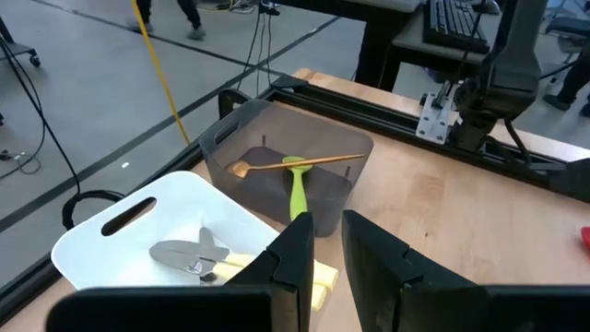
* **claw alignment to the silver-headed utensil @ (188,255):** left 124 mm, down 134 mm
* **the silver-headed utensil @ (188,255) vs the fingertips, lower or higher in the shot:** lower
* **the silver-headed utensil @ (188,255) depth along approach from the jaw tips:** 161 mm
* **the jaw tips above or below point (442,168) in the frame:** below
